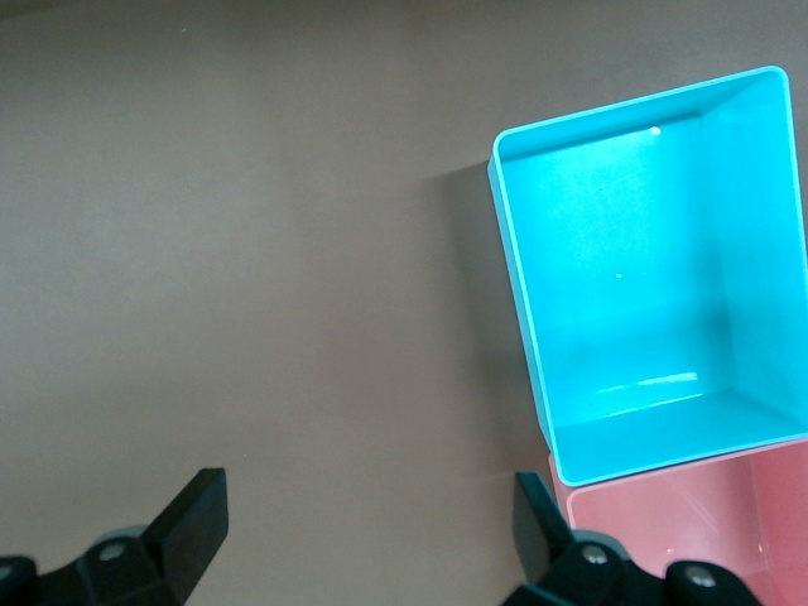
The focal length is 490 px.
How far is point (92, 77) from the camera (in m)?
0.489
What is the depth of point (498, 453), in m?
0.546
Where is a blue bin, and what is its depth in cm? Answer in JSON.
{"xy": [649, 211], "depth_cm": 50.4}
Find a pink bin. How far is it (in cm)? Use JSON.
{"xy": [730, 510], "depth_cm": 55.1}
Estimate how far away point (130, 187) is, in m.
0.505
